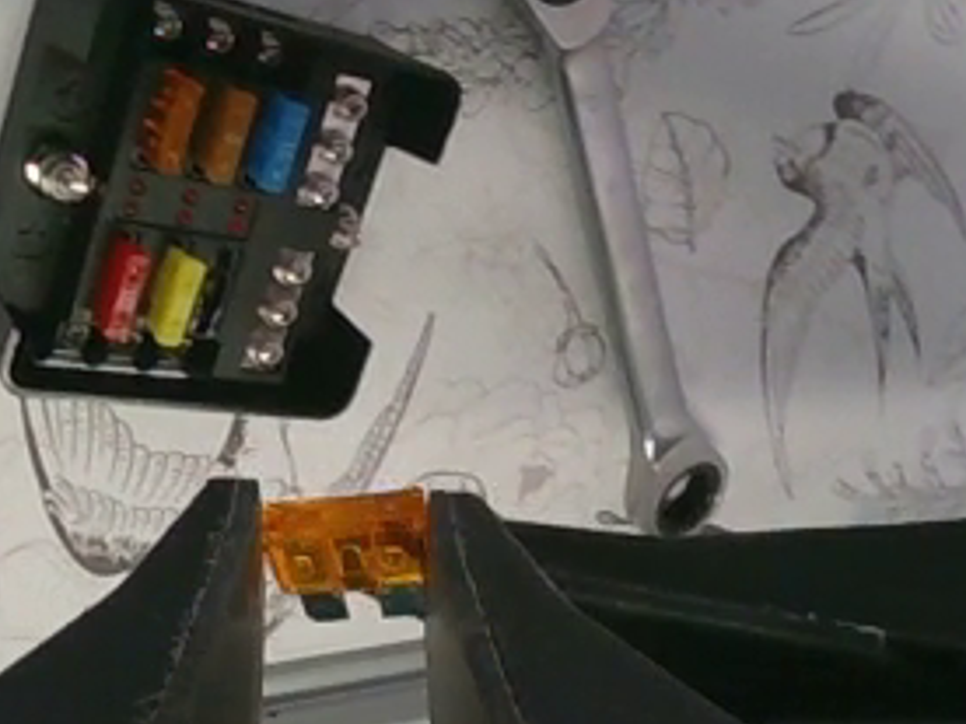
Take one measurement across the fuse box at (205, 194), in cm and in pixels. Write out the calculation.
Physical span ≈ 8.6 cm
Edge pixels: (145, 400), (260, 11)
Apparent span = sqrt((260 - 145)^2 + (400 - 11)^2) = 406 px
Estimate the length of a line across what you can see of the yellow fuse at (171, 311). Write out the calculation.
Physical span ≈ 2.1 cm
Edge pixels: (162, 347), (187, 253)
Apparent span = sqrt((187 - 162)^2 + (347 - 253)^2) = 97 px
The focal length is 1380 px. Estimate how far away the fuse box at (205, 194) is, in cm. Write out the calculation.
Depth = focal length * physical span / apparent span = 1380 * 8.6 / 406 = 29.2 cm
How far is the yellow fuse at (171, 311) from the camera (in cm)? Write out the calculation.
Depth = focal length * physical span / apparent span = 1380 * 2.1 / 97 = 29.9 cm
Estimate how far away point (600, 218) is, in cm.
38.2
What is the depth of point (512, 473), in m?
0.419
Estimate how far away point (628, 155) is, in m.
0.377
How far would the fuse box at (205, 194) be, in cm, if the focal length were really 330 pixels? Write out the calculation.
Depth = focal length * physical span / apparent span = 330 * 8.6 / 406 = 7.0 cm
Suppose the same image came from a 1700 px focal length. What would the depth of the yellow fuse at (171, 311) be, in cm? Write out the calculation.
Depth = focal length * physical span / apparent span = 1700 * 2.1 / 97 = 36.8 cm
